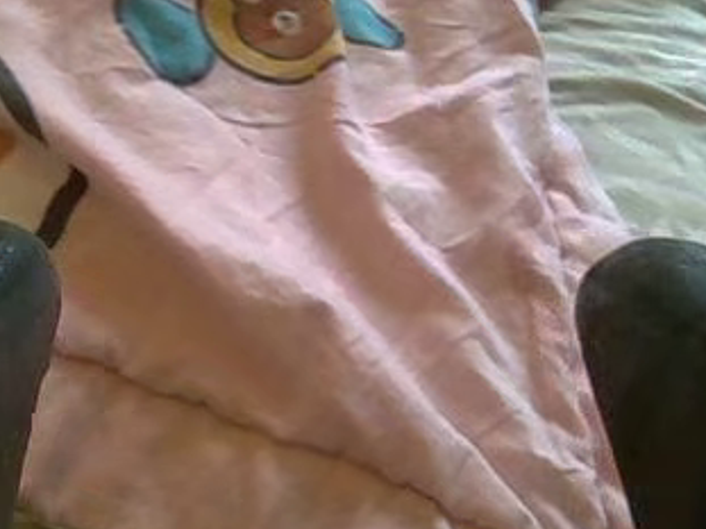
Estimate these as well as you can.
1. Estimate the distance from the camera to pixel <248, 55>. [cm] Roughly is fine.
40 cm
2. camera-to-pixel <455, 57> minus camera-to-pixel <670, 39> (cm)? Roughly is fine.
-12 cm
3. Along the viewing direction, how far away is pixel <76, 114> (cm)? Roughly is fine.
34 cm
